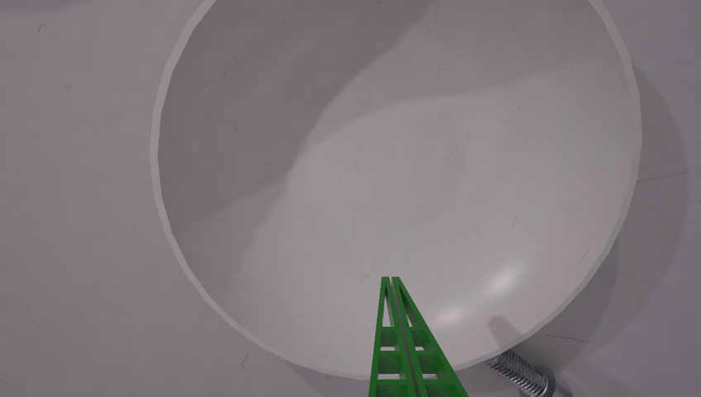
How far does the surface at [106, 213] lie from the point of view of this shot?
around 0.212 m
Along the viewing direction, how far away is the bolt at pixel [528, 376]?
around 0.229 m
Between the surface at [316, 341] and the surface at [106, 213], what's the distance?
around 0.126 m
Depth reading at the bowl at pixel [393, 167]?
around 0.203 m
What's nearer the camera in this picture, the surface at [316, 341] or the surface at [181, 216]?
the surface at [181, 216]
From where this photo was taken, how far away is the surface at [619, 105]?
around 0.159 m
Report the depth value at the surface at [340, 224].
around 0.213 m
